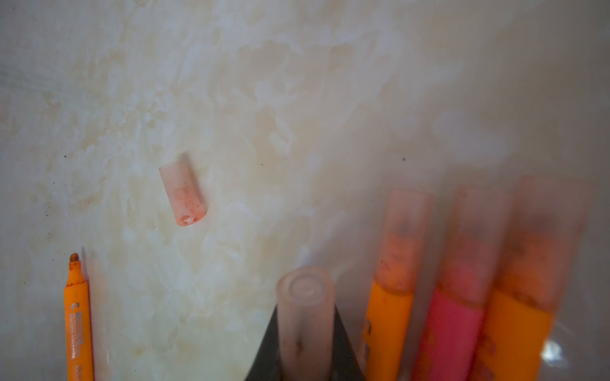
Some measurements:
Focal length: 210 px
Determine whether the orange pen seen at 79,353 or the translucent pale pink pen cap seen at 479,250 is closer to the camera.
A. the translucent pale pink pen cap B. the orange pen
A
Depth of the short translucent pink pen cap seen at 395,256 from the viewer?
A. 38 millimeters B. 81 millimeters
B
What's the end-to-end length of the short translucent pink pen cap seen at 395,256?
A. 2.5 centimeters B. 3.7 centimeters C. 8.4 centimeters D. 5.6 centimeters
B
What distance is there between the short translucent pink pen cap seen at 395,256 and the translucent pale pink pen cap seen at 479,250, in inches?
1.0 inches
